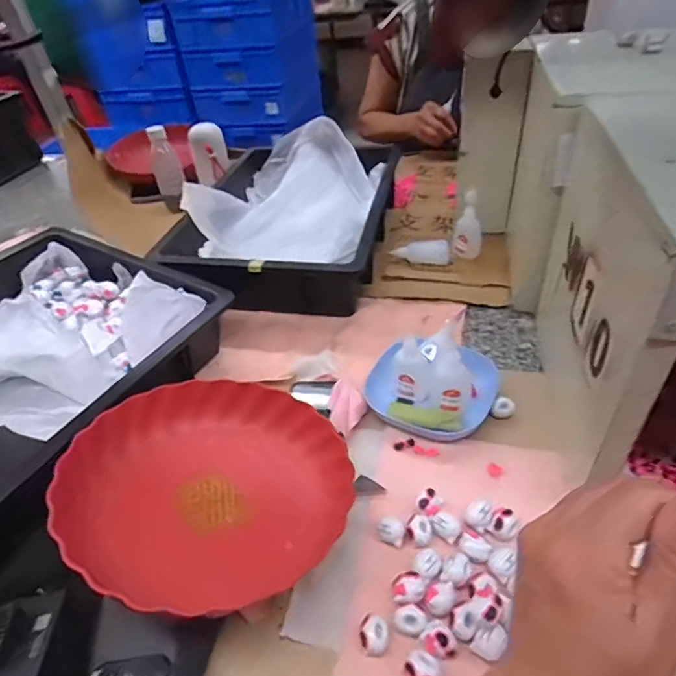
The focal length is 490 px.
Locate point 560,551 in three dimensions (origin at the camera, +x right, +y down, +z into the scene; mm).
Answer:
(90, 86, 200)

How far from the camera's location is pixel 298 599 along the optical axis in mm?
411

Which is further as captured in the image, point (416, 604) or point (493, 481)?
point (493, 481)

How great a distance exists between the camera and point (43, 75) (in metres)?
0.870

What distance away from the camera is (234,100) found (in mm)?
2158

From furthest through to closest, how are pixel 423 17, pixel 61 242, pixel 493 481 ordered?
pixel 423 17, pixel 61 242, pixel 493 481

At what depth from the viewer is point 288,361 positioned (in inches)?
24.38

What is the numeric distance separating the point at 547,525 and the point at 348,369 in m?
0.405

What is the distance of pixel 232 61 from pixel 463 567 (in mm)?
2229

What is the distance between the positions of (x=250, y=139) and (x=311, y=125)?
140.5 cm

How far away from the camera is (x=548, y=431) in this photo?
0.505 meters

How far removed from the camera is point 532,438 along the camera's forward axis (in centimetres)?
50.6

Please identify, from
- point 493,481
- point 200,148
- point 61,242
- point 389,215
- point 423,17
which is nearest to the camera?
point 493,481

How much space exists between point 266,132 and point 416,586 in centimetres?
215.3

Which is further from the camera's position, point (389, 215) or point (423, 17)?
point (423, 17)

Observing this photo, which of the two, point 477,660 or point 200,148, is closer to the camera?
point 477,660

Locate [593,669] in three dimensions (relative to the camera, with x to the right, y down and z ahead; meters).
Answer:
(0.098, 0.127, 0.189)

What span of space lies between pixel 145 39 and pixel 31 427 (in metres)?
2.140

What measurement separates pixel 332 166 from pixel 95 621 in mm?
797

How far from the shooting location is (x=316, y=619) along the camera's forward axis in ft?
1.308

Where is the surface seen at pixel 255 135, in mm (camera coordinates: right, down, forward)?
(-369, -909, 2221)

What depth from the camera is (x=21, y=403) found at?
0.573m

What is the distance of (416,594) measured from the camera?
387 millimetres
